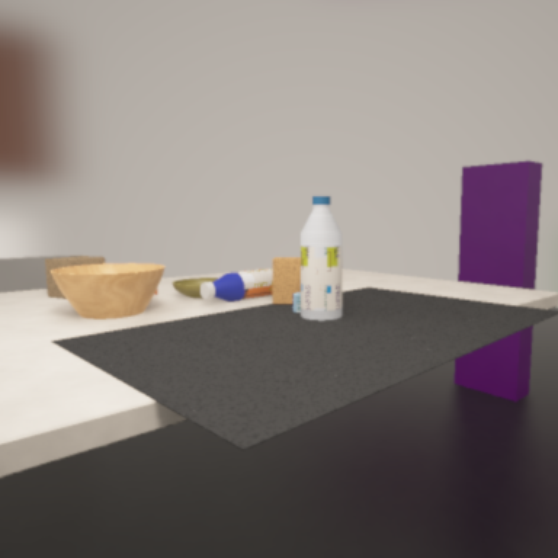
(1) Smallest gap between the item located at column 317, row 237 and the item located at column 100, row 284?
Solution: Roughly 238 mm.
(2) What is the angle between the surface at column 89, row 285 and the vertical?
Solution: Roughly 22 deg.
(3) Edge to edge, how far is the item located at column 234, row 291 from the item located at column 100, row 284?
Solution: Roughly 74 mm.
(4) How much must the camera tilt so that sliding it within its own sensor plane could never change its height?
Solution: Roughly 83 deg.
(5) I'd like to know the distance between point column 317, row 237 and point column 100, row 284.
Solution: Roughly 341 mm.
